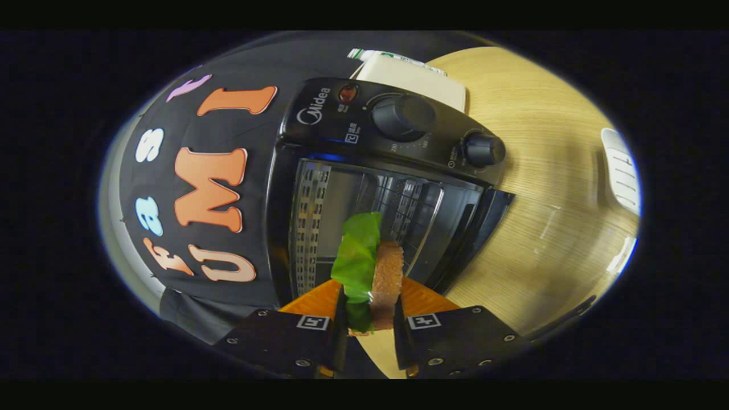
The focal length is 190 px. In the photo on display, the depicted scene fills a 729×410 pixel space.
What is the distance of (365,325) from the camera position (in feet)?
0.34

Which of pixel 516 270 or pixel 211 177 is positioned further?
pixel 211 177

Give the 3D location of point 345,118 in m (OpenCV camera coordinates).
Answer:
(-0.014, -0.061, 0.092)

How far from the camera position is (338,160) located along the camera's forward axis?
0.11m

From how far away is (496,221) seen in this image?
143 millimetres

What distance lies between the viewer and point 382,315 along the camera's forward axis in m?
0.10

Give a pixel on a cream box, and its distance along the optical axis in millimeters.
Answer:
(416,80), 162 millimeters

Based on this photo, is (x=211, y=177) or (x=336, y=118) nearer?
(x=336, y=118)

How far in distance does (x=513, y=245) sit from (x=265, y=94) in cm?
71.2

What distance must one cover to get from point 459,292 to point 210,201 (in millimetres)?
742

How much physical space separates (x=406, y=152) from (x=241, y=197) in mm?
608

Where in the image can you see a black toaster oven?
(393, 188)

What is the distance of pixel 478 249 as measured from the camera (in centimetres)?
16.0

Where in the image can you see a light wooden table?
[547,193]

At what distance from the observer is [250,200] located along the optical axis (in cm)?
53.4

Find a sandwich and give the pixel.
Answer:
(370,268)

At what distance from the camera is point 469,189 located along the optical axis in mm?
148

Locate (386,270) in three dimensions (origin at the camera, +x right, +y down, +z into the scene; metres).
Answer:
(0.011, 0.041, 0.109)

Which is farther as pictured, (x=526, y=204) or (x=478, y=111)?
(x=478, y=111)

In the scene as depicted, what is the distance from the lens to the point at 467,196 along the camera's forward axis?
15.3cm

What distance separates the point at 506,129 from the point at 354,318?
234 mm
